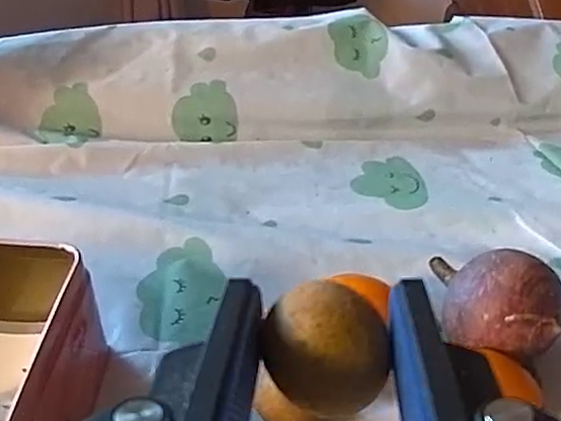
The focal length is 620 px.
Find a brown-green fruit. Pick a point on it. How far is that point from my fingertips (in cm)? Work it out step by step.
Where the fingertips would meet: pixel (322, 303), depth ~ 13.1 cm
Brown-green fruit: pixel (327, 351), depth ~ 10.6 cm
Forward = object depth - fingertip depth = 10.6 - 13.1 = -2.5 cm
Right of the fingertips ~ 0.1 cm
Down from the fingertips ~ 0.2 cm
Distance = sqrt(forward**2 + right**2 + down**2) = sqrt((-2.5)**2 + 0.1**2 + 0.2**2) = 2.5 cm
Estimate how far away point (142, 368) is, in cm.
21.9
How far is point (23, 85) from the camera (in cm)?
39.2
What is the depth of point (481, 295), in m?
0.208
